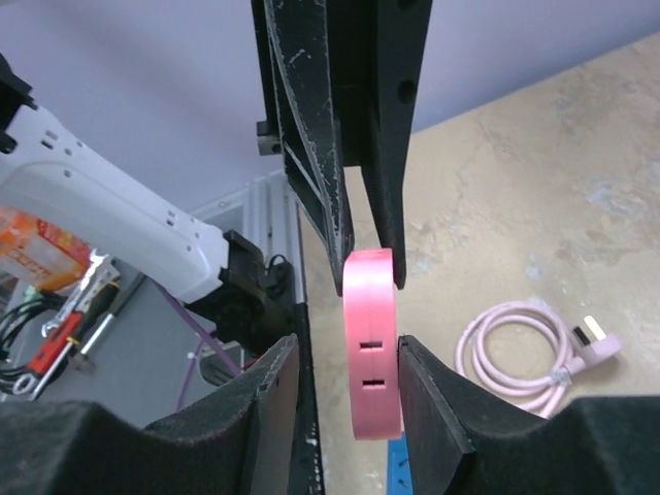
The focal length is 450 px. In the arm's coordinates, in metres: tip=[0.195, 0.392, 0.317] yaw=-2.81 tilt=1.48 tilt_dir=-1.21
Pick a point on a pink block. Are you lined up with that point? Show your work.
Pink block: pixel (368, 272)
Where the gripper would land if it went straight down: (349, 334)
Offset right in the picture ~ 0.012 m
Offset up in the picture ~ 0.015 m
Picture right, in the arm's axes = (cos(yaw), sin(yaw)) = (cos(-2.81), sin(-2.81)) = (-0.946, -0.326)
Picture up, in the arm's axes = (-sin(yaw), cos(yaw)) = (0.326, -0.946)
Move = offset right * picture right + offset up * picture up = 0.012 * (-0.946, -0.326) + 0.015 * (0.326, -0.946) = (-0.006, -0.018) m
Goal = tip + move = (0.195, 0.392) + (-0.006, -0.018) = (0.189, 0.374) m
Length of the move = sqrt((-0.006)**2 + (-0.018)**2) = 0.019 m
Lined up (within 0.02 m)? 0.019 < 0.02, so yes
